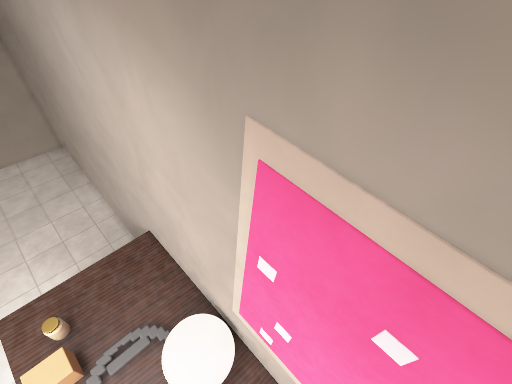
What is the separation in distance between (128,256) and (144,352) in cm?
62.7

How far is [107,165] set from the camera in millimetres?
1909

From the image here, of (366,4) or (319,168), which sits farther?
(319,168)

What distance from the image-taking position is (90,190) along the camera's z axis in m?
3.283

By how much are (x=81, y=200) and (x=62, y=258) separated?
30.70 inches

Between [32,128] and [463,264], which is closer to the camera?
[463,264]

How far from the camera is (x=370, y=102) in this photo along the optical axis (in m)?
0.334

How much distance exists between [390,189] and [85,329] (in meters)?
1.775

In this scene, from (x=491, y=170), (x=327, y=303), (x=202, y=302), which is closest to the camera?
(x=491, y=170)

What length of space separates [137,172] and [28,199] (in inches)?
106.79

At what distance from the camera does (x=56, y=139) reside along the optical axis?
3657mm

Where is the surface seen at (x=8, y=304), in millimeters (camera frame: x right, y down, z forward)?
(-2198, 999, 2328)

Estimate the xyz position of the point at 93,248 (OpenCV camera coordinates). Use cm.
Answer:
(-171.1, 59.5, 276.1)

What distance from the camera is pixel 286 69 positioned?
400mm

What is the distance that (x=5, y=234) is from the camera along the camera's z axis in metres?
2.779

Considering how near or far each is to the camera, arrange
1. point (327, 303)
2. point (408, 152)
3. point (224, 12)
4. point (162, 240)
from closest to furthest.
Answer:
1. point (408, 152)
2. point (224, 12)
3. point (327, 303)
4. point (162, 240)

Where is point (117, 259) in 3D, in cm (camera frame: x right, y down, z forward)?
(-93.7, 45.7, 177.4)

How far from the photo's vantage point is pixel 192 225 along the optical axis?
1.130m

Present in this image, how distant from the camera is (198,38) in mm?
512

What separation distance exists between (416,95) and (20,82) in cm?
417.0

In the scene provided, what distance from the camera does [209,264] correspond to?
4.052 feet

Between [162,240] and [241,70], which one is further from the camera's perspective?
[162,240]

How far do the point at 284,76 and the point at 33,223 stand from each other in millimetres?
3569
